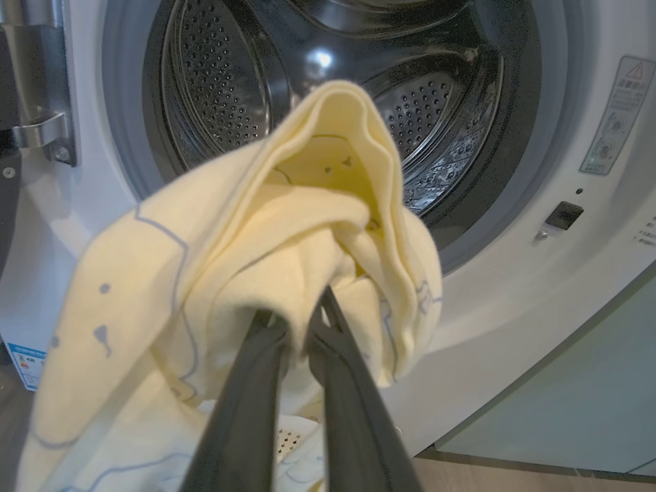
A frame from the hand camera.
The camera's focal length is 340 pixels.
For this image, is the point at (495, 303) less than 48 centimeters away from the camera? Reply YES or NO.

YES.

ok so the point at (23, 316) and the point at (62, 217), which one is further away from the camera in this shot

As for the point at (23, 316) and the point at (62, 217), the farther away is the point at (23, 316).

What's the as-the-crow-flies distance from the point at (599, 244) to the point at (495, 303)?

The Euclidean distance from the point at (599, 244) to the point at (495, 303) measures 9.9 centimeters.

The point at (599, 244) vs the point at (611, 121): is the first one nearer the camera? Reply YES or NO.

NO.

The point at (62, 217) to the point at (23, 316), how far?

Measured in 3D, the distance from the point at (62, 217) to the point at (23, 316) is 15.2 centimeters.

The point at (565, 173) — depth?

The point at (565, 173) sits 26.3 centimeters from the camera.

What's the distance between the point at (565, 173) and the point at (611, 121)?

Straight-line distance, the point at (565, 173) to the point at (611, 121): 4.4 centimeters.

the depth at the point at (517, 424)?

The camera is separated from the point at (517, 424) by 48.0 centimeters.

